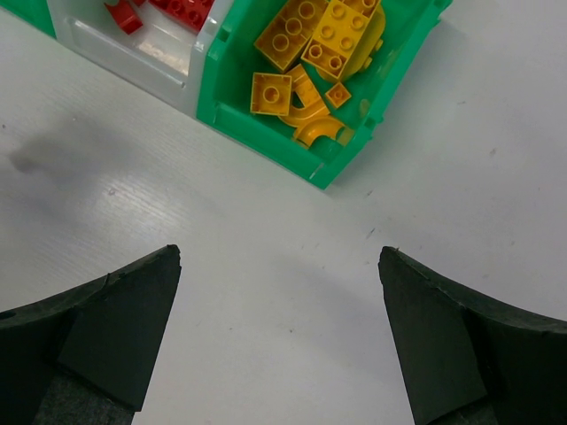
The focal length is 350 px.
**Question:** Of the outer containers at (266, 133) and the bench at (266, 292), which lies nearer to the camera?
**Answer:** the outer containers

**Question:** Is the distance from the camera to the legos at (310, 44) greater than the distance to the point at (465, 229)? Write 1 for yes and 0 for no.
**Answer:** 0

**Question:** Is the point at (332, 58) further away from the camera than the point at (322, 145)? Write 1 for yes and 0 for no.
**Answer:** 0

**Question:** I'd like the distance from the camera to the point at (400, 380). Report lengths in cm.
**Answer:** 34.9 cm

